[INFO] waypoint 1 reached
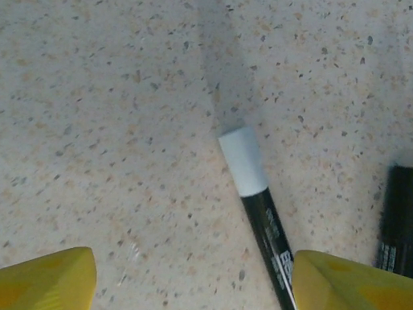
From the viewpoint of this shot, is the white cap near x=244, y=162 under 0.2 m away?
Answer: yes
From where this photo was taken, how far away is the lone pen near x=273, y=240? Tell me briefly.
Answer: I'd estimate 0.151 m.
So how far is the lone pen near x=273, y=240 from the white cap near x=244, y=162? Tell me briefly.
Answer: Close to 0.040 m.
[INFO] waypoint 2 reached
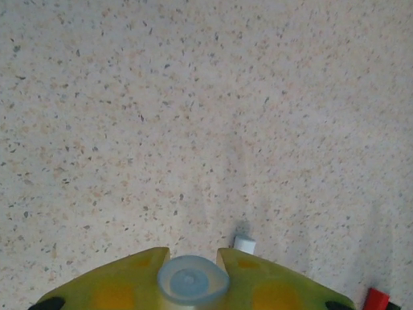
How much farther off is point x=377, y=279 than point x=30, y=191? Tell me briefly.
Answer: By about 0.141 m.
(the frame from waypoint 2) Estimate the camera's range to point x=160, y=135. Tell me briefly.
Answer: Close to 0.214 m.
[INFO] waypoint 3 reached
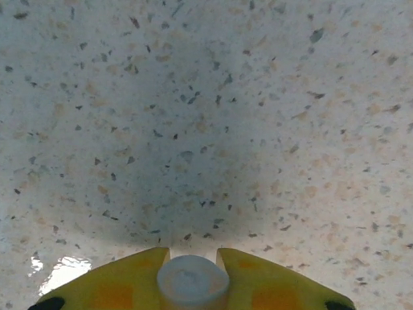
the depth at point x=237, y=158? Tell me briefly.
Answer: About 0.096 m.
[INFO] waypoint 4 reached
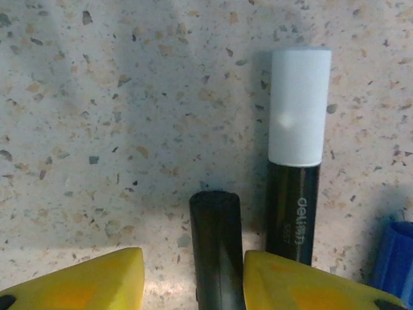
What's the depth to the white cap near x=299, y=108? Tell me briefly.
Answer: The camera is 0.083 m from the white cap near x=299, y=108.
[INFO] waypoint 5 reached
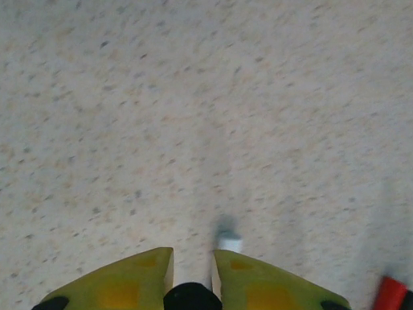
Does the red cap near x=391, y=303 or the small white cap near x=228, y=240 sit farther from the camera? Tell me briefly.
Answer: That's the red cap.
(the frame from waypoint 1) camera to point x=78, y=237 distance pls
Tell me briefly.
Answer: 0.149 m from the camera.
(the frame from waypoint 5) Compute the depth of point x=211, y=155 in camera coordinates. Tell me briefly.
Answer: It's 0.208 m away.
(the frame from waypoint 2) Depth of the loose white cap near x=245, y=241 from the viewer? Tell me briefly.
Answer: Roughly 0.232 m from the viewpoint.
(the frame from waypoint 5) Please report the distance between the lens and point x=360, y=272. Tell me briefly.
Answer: I'd estimate 0.265 m.
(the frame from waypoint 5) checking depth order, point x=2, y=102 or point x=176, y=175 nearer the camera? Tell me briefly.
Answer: Point x=2, y=102 is closer to the camera.
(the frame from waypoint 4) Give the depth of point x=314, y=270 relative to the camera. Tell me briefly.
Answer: The camera is 0.077 m from point x=314, y=270.
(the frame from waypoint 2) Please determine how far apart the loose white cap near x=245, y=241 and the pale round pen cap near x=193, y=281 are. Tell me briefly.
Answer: 0.163 m
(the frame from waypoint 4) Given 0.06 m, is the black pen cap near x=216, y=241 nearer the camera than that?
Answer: no
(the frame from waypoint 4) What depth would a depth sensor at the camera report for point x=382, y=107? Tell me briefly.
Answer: Somewhere near 0.100 m.
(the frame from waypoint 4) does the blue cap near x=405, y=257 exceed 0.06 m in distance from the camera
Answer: yes
